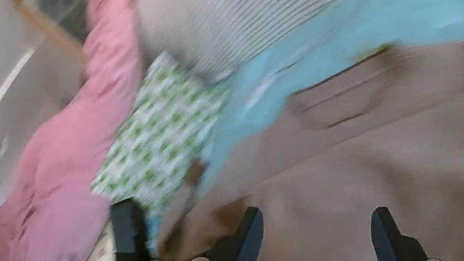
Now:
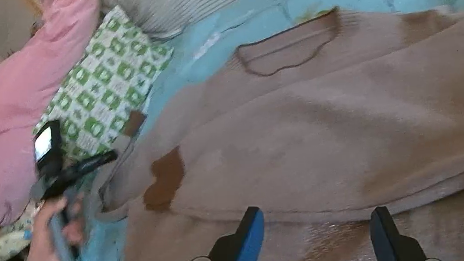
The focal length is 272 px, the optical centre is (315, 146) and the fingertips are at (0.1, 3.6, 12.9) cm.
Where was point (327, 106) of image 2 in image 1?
[392, 163]
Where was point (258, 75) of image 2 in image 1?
[318, 125]
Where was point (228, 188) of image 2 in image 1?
[296, 251]
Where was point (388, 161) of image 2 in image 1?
[459, 231]
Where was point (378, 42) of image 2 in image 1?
[442, 82]
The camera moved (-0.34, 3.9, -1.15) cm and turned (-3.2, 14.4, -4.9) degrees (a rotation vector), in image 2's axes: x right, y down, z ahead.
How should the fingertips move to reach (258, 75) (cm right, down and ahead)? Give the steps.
In image 1: (318, 125)
Lens distortion: too large to triangulate
Depth ~ 31.5 cm
Right of the camera ~ -6.9 cm
Down from the camera ~ -8.6 cm
From the fingertips = (right, down, depth) - fingertips = (-6.9, -8.6, 31.5) - (0.1, 3.6, 12.9) = (-7.0, -12.2, 18.6) cm
Is that point where the fingertips would close? no
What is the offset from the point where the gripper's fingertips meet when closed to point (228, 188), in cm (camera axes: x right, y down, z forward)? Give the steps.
In image 1: (296, 251)
Lens distortion: too large to triangulate
Depth ~ 23.2 cm
Right of the camera ~ -7.8 cm
Down from the camera ~ 3.7 cm
From the fingertips = (right, down, depth) - fingertips = (-7.8, 3.7, 23.2) - (0.1, 3.6, 12.9) = (-7.9, 0.1, 10.3) cm
Is that point where the fingertips would close? no
